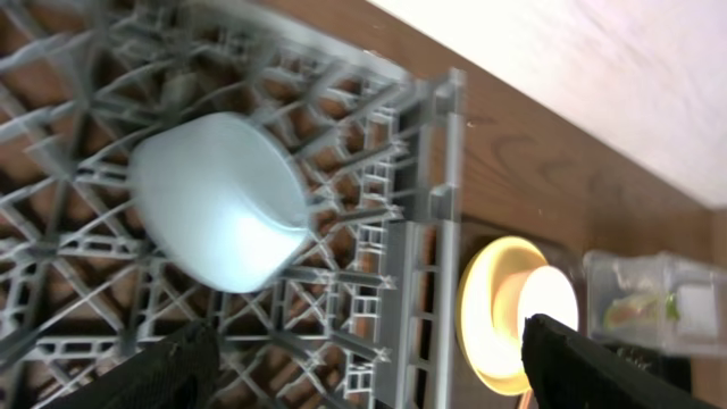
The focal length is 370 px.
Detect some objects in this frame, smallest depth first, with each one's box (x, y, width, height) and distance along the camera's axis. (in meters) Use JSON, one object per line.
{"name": "light blue bowl", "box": [129, 112, 182, 181], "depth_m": 0.198}
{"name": "gray plastic crate", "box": [0, 0, 463, 408], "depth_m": 0.354}
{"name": "dark tray", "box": [450, 217, 136, 192], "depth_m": 0.424}
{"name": "yellow bowl", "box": [457, 236, 91, 159], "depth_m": 0.443}
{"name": "white cup", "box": [493, 266, 85, 84], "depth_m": 0.448}
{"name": "clear plastic container", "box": [584, 251, 143, 106], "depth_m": 0.584}

